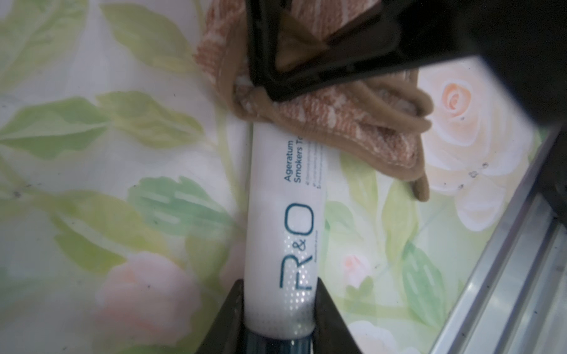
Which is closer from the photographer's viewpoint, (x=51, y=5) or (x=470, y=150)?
(x=51, y=5)

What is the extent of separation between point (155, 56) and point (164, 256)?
0.083 meters

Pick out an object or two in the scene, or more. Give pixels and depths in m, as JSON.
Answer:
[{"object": "folded brown striped cloth", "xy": [352, 134], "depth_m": 0.093}, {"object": "white toothpaste tube", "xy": [288, 193], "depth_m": 0.087}, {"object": "desk", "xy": [82, 153], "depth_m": 0.083}]

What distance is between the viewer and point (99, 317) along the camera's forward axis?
0.079 metres

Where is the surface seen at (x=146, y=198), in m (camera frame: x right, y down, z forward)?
(-0.057, 0.008, 0.087)

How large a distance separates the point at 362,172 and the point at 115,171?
0.118m

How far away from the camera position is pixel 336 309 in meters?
0.076

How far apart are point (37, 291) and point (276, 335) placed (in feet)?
0.285

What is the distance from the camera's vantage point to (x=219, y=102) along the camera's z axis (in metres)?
0.099

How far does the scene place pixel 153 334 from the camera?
3.22 inches

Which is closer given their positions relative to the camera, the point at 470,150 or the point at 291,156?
the point at 291,156

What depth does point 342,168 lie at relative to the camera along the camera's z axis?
116mm

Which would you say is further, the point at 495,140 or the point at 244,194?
the point at 495,140

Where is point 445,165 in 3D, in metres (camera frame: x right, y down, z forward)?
(0.107, -0.007, 0.140)

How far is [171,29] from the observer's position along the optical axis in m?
0.098

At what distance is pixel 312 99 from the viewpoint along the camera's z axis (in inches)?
3.55

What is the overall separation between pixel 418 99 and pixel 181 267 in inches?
4.87

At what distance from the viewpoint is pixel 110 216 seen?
83mm
